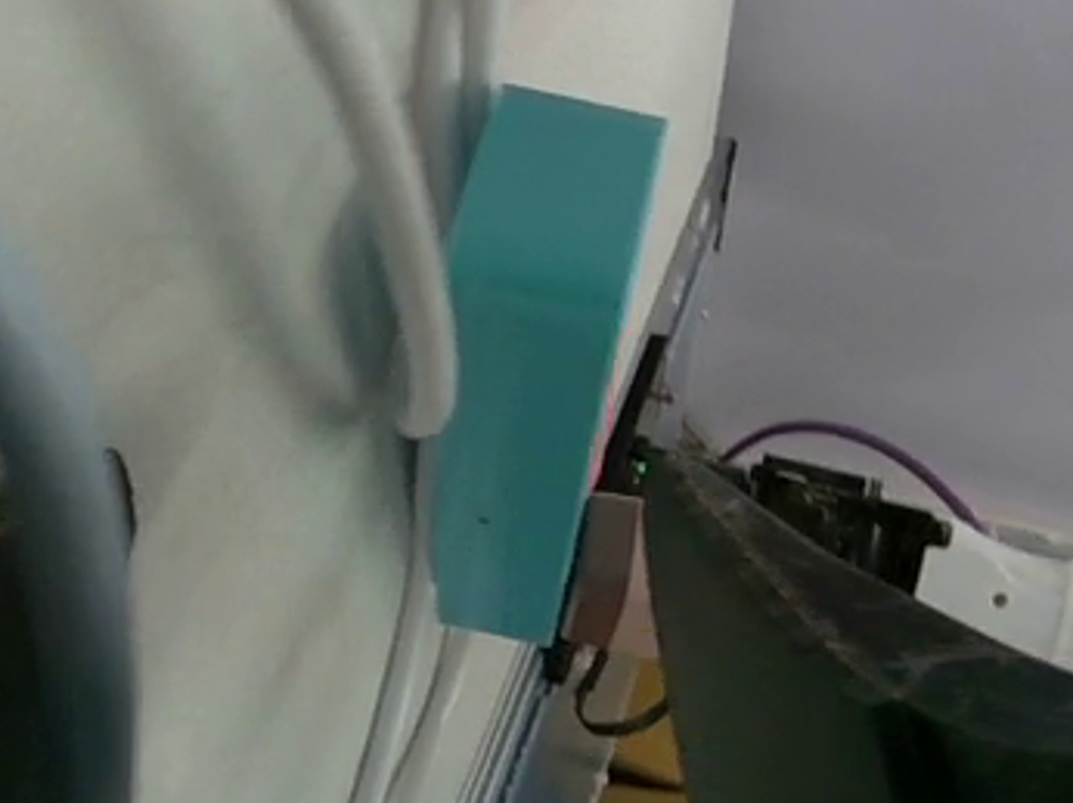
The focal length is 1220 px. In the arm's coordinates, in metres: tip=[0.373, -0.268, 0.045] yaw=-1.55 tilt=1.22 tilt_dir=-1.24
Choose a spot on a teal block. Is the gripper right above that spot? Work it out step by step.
Teal block: pixel (559, 178)
Going straight down, the gripper lands at: (165, 429)
Gap right in the picture: about 0.077 m
Gap up in the picture: about 0.006 m
Picture right, in the arm's axes = (cos(yaw), sin(yaw)) = (cos(-1.55), sin(-1.55)) = (0.021, -1.000)
Picture up, in the arm's axes = (-sin(yaw), cos(yaw)) = (1.000, 0.021)
Move = gap right * picture right + gap up * picture up = 0.077 * (0.021, -1.000) + 0.006 * (1.000, 0.021) = (0.008, -0.077) m
Goal = tip + move = (0.373, -0.268) + (0.008, -0.077) = (0.381, -0.345) m
Length of the move = sqrt(0.008^2 + (-0.077)^2) = 0.077 m
Lined up (within 0.02 m)? 0.077 >= 0.02, so no
